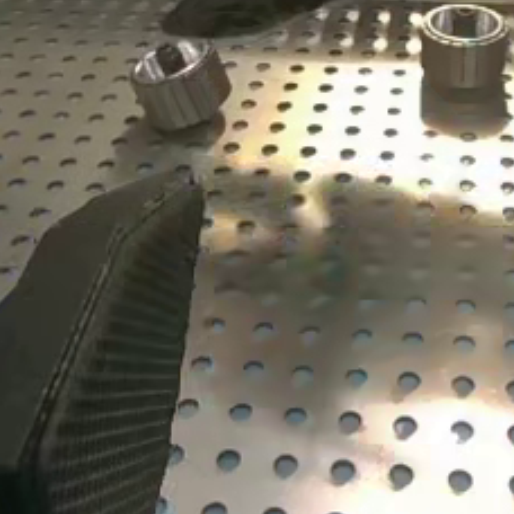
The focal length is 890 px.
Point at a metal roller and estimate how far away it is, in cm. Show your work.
Position in the image: (181, 80)
Endpoints: (138, 98), (224, 69)
Size in pixels = sqrt((224 - 138)^2 + (98 - 69)^2) = 91 px
Actual size: about 3.4 cm
Distance from the camera = focal length * actual size / size in pixels = 890 * 3.4 / 91 = 33.3 cm
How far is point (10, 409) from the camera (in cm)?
6.3
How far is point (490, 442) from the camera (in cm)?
22.2
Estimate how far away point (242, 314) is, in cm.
26.0
